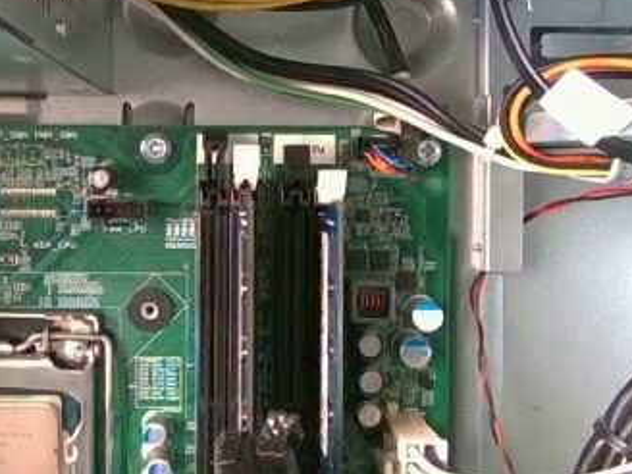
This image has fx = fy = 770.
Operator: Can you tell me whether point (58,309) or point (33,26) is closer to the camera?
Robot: point (33,26)
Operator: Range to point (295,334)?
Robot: 195 millimetres
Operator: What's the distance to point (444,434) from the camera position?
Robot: 212 millimetres
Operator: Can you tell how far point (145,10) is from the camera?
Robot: 186 millimetres
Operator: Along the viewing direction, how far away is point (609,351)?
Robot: 236 millimetres
